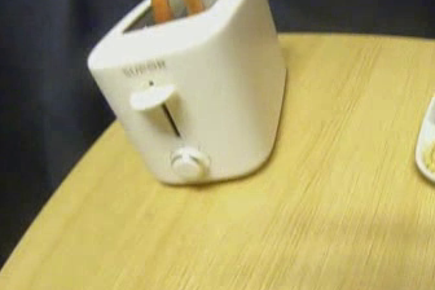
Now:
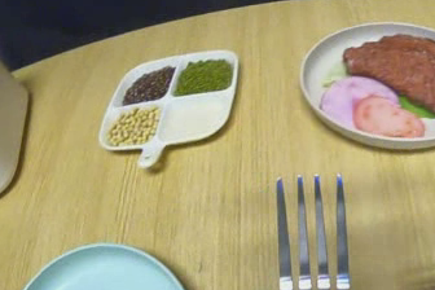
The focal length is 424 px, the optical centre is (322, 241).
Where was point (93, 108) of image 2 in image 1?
[387, 113]
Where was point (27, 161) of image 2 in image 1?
[283, 148]
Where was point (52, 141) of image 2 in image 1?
[326, 137]
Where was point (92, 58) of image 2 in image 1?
[370, 53]
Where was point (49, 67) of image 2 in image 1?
[308, 45]
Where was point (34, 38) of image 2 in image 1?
[281, 8]
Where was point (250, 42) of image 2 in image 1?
out of view
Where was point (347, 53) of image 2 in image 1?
out of view
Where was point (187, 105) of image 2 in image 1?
out of view
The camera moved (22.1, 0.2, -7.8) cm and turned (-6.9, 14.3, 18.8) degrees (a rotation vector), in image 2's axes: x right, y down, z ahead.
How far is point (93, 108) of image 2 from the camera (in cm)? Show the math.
Match in image 1: (387, 113)
Lens distortion: too large to triangulate
Depth ≈ 50.6 cm
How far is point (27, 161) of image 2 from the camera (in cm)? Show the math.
Match in image 1: (283, 148)
Lens distortion: too large to triangulate
Depth ≈ 47.5 cm
